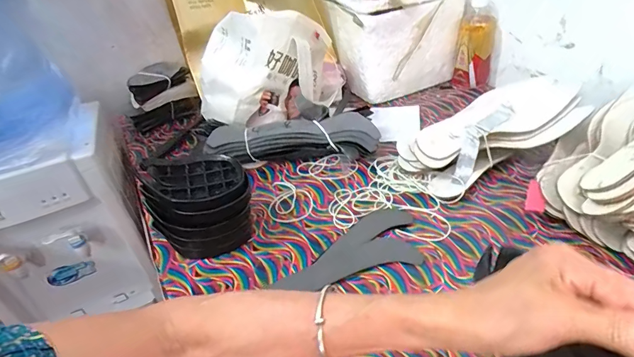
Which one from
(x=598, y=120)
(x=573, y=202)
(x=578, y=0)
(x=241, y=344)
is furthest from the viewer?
(x=578, y=0)

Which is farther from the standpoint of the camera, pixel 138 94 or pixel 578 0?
pixel 138 94

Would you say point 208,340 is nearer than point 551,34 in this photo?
Yes

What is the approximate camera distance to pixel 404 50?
804 mm

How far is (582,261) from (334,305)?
16.4cm

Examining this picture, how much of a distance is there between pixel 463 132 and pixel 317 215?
26.5cm

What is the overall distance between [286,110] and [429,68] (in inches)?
14.62

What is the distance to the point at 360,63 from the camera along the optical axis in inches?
32.82

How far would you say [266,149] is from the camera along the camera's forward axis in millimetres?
673

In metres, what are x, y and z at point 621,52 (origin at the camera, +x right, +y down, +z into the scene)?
(0.520, -0.215, 0.644)

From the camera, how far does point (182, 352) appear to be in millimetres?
297

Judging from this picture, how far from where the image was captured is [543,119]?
60.7 centimetres

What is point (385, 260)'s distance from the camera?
48.3cm

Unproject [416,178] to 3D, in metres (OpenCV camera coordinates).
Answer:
(0.162, 0.001, 0.611)

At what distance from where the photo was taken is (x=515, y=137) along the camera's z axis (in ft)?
1.96

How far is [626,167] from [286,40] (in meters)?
0.53

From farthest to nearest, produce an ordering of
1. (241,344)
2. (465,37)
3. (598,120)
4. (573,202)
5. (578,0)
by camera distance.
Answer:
(465,37), (578,0), (598,120), (573,202), (241,344)

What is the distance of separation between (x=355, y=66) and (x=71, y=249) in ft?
2.21

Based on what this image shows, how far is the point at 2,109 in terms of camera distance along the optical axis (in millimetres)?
552

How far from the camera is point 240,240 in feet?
1.74

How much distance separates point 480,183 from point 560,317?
1.300 feet

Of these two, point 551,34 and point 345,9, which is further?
point 345,9

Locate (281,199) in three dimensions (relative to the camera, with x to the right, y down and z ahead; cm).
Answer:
(-5.7, 3.4, 60.5)
